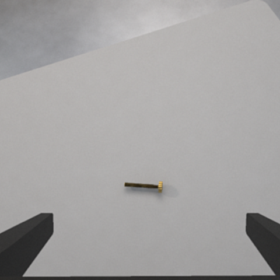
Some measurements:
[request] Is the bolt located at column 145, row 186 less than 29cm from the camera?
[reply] Yes
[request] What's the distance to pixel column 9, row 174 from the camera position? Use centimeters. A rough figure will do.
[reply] 24
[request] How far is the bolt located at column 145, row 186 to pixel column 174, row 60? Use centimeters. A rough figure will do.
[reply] 14
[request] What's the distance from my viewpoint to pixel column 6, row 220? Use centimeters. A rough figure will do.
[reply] 22
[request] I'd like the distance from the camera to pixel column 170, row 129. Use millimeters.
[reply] 237
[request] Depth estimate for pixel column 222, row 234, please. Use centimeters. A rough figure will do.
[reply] 20
